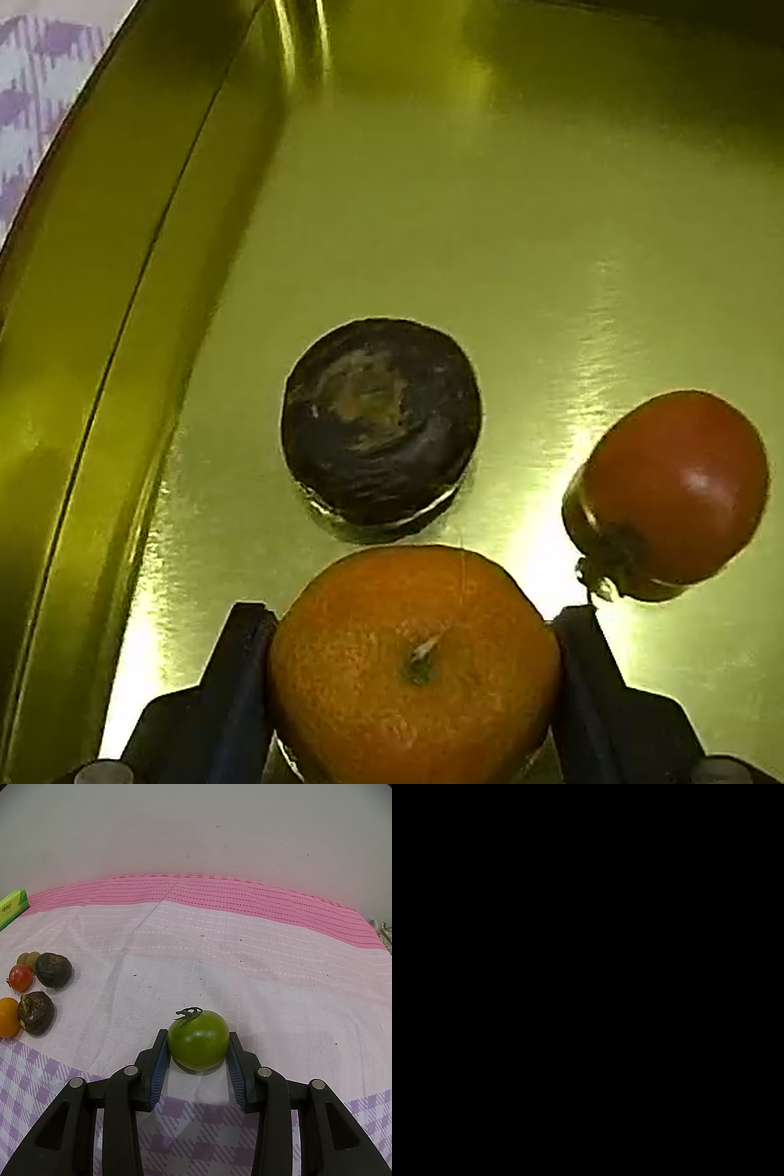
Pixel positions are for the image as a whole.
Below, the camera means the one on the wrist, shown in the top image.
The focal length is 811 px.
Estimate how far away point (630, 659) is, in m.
0.140
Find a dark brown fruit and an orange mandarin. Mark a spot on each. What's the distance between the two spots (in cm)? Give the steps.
Dark brown fruit: at (382, 426), depth ≈ 13.5 cm
Orange mandarin: at (414, 691), depth ≈ 9.3 cm
Offset in the image plane ≈ 3.2 cm
Depth offset = 13.5 - 9.3 = 4.2 cm
Straight-line distance = √(offset in the image plane² + depth offset²) = √(3.2² + 4.2²) = 5.3 cm
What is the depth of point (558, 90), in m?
0.185
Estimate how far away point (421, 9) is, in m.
0.196
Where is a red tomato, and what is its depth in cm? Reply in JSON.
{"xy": [677, 491], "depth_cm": 12.3}
